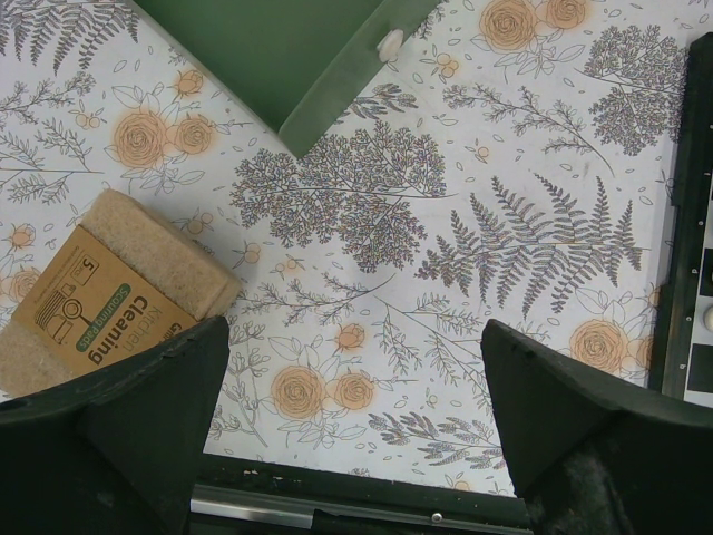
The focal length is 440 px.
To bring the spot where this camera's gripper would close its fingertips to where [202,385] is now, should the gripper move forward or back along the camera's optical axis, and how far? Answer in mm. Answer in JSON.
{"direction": "back", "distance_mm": 25}

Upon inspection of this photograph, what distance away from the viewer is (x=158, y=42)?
0.320 m

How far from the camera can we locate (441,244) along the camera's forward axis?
30.8 centimetres

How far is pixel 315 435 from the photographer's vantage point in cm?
31.4

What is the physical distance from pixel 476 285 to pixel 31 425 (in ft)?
0.916

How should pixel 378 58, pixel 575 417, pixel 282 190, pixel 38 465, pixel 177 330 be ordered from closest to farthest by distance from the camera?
pixel 38 465, pixel 575 417, pixel 177 330, pixel 378 58, pixel 282 190

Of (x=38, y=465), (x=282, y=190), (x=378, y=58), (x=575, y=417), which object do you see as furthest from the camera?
(x=282, y=190)

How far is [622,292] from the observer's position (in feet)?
0.989

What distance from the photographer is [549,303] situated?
30.4cm

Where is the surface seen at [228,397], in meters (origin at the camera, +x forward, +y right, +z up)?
(0.318, -0.095, -0.092)

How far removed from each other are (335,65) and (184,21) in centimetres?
15.1

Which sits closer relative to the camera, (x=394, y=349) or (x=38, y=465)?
(x=38, y=465)

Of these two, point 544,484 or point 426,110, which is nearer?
point 544,484

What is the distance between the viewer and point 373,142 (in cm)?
31.1

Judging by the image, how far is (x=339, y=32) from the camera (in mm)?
311

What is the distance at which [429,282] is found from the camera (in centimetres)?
30.9

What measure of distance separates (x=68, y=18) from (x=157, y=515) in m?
0.376

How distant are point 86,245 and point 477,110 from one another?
27.5 cm

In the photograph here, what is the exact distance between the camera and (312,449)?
314 mm

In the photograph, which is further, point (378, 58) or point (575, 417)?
point (378, 58)

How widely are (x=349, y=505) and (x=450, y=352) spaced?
13.2cm

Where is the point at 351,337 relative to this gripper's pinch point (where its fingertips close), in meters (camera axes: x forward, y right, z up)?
(0.163, -0.003, -0.028)

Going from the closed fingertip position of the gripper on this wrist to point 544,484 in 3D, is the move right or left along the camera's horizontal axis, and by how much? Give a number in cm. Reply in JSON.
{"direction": "right", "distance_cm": 4.4}

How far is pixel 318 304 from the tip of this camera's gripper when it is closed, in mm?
166

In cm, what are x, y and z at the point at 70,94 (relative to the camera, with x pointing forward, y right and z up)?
(32.4, -21.7, 13.4)

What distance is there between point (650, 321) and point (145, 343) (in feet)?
1.104

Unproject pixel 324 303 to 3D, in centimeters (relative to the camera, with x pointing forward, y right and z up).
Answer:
(31.3, -2.4, -2.3)
